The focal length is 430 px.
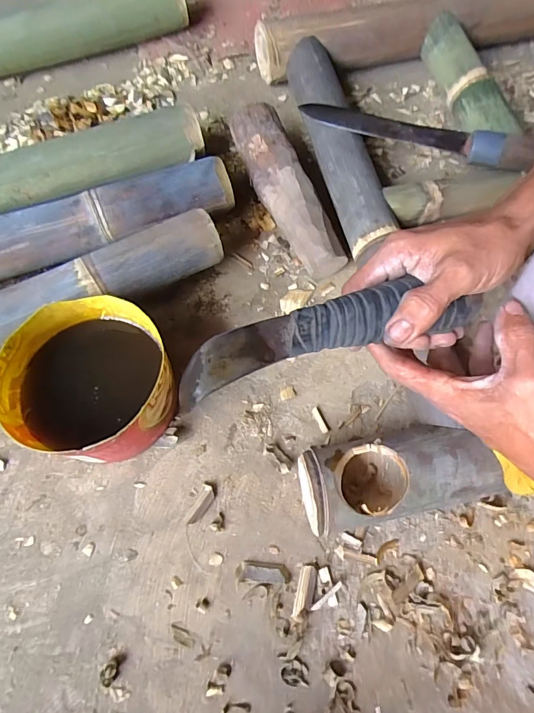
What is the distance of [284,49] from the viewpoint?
604mm

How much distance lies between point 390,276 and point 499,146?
35.3 cm

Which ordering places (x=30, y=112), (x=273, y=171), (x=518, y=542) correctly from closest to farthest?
(x=518, y=542), (x=273, y=171), (x=30, y=112)

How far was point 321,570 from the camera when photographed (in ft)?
1.39

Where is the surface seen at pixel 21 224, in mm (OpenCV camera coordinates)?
(-271, -146, 471)

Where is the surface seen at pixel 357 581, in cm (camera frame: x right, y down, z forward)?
(9.1, 22.5, 42.6)

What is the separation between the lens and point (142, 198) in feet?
1.61

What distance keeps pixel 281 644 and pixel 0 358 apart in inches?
14.71

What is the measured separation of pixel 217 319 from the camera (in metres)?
0.52

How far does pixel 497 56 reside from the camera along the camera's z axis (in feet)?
2.25

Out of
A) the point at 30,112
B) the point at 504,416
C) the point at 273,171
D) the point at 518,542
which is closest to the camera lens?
the point at 504,416

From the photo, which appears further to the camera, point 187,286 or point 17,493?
point 187,286

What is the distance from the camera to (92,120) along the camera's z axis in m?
0.61

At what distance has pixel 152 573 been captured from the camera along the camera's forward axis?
1.367 ft

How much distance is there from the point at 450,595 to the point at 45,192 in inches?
25.02

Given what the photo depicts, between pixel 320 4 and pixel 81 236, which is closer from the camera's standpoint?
pixel 81 236

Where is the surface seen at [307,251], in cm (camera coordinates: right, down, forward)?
(4.9, -12.5, 50.8)

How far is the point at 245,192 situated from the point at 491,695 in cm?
62.6

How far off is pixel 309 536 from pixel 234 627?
0.357 feet

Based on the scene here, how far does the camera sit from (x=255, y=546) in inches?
16.98

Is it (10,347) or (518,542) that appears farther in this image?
(518,542)

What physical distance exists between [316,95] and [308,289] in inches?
10.65

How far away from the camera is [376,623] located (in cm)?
40.9
